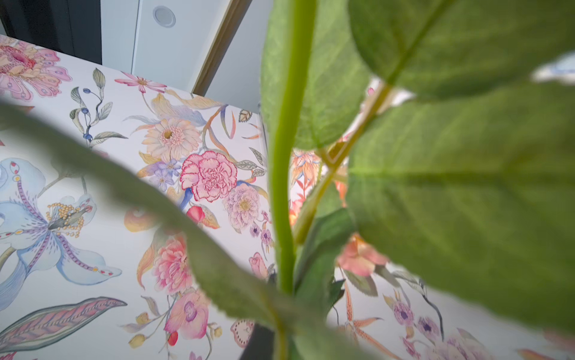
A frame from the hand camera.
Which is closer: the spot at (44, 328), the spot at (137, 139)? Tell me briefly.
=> Going with the spot at (44, 328).
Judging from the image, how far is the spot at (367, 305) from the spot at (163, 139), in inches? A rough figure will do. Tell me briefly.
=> Around 24 in.
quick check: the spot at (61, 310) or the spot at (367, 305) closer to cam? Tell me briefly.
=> It looks like the spot at (61, 310) is nearer.
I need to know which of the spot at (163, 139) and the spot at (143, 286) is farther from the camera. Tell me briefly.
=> The spot at (163, 139).
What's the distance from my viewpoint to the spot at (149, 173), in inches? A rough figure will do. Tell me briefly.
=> The depth is 19 in.
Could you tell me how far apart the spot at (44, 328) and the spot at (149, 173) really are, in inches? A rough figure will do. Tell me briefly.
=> That's roughly 11 in.
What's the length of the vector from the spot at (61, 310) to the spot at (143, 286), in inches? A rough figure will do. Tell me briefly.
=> Roughly 4 in.
